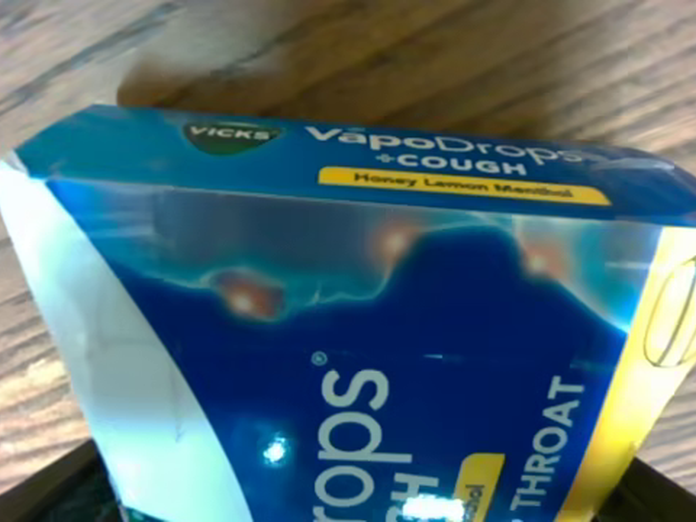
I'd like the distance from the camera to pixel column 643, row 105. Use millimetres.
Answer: 73 millimetres.
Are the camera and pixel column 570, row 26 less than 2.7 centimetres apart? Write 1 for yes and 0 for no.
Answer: 0
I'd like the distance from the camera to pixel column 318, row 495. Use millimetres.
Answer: 63 millimetres.
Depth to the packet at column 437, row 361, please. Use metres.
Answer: 0.054 metres.
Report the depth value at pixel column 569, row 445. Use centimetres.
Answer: 6.1 centimetres.
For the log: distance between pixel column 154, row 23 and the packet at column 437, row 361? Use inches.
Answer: 2.4 inches.
